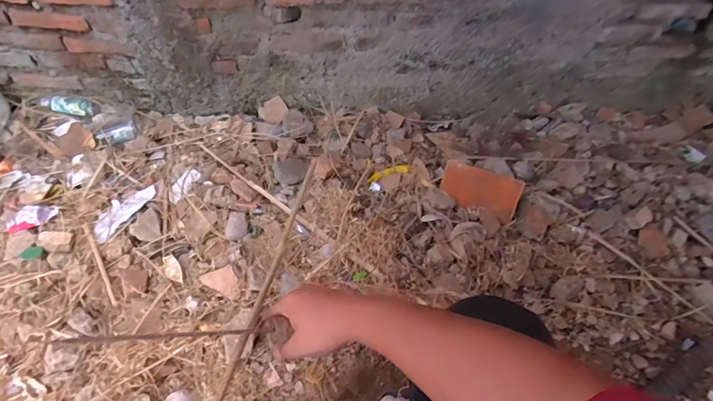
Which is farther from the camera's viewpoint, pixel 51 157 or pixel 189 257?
pixel 51 157

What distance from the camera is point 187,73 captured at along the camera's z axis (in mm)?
1194

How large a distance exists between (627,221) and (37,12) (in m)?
1.67

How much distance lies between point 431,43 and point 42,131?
1.19 metres

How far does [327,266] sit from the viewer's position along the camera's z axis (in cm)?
91.9

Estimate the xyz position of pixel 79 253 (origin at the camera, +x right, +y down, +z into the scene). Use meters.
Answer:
(-0.666, 0.126, 0.949)

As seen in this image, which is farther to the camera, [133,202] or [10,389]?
[133,202]

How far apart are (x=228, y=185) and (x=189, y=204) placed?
0.363ft

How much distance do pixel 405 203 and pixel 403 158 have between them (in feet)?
0.62

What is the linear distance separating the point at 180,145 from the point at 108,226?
0.33m

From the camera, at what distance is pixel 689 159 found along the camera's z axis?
126.5cm

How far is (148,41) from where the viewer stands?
3.651 feet

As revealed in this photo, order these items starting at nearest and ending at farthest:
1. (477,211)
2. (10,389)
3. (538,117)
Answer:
(10,389) → (477,211) → (538,117)

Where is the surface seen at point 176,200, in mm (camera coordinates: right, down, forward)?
(-476, 1, 1045)

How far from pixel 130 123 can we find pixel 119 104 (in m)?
0.10

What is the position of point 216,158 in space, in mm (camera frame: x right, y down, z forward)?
(-395, -118, 1119)

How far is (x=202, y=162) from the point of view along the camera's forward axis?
1.12 metres

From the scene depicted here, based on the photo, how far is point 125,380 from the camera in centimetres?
75.0

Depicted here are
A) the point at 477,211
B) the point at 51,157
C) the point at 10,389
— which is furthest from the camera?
the point at 51,157

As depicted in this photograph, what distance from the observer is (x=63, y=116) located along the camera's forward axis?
1251mm

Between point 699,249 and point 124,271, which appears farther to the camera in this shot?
point 699,249

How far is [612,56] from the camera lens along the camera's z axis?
1345 millimetres

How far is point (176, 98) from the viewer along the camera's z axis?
124.0 centimetres
